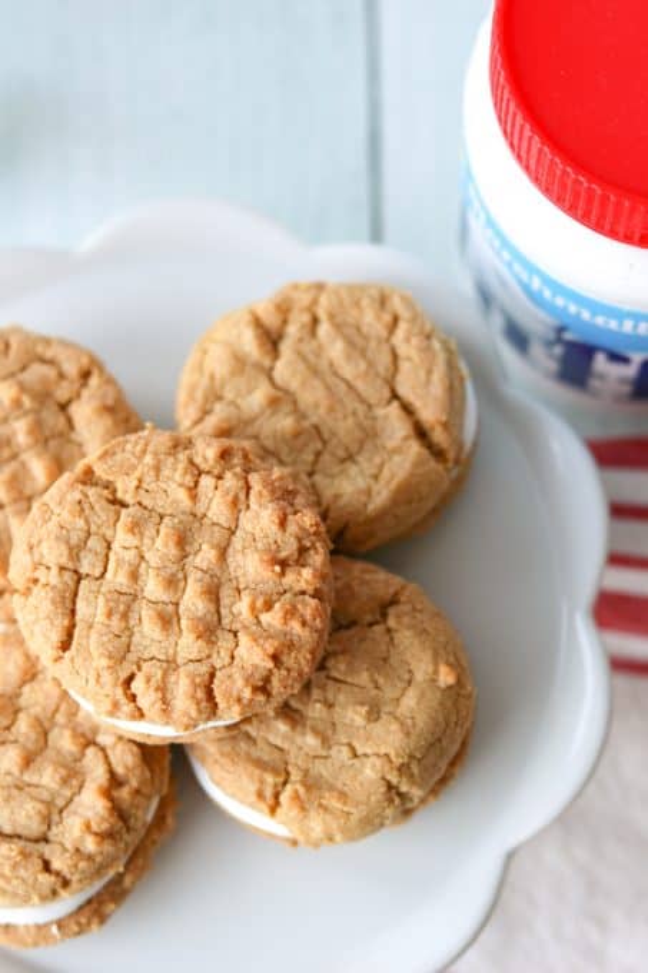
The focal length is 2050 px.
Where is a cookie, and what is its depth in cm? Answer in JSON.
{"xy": [176, 583], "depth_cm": 40.1}
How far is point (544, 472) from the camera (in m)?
0.473
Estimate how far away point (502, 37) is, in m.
0.398
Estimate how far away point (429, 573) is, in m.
0.466
